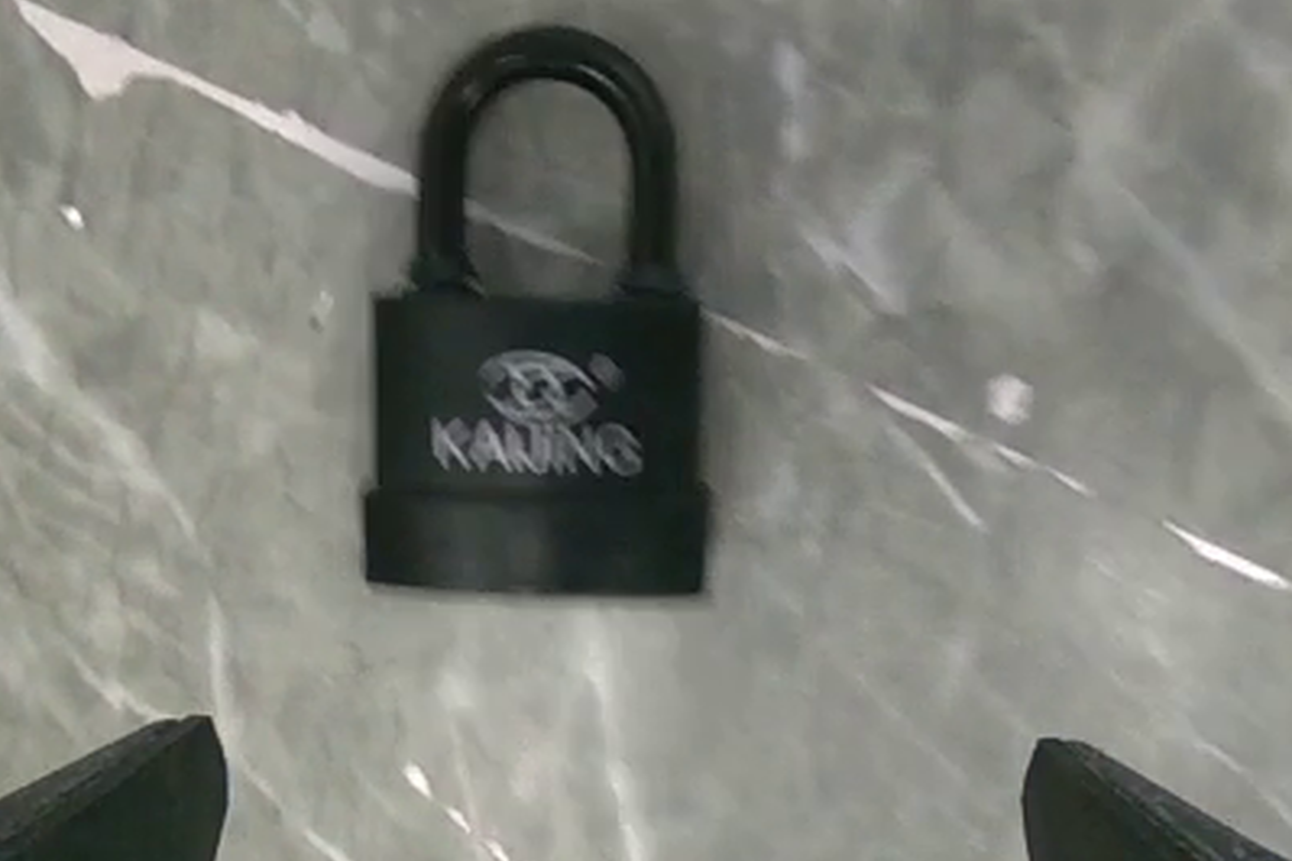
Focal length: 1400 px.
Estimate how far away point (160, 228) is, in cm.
23.6
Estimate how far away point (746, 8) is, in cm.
22.4
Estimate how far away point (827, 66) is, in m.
0.226
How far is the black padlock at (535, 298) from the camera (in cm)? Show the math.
Actual span ≈ 8.8 cm
Endpoints: (535, 27), (535, 590)
Apparent span = 590 - 27 = 563 px
Distance = focal length * actual span / apparent span = 1400 * 8.8 / 563 = 21.9 cm
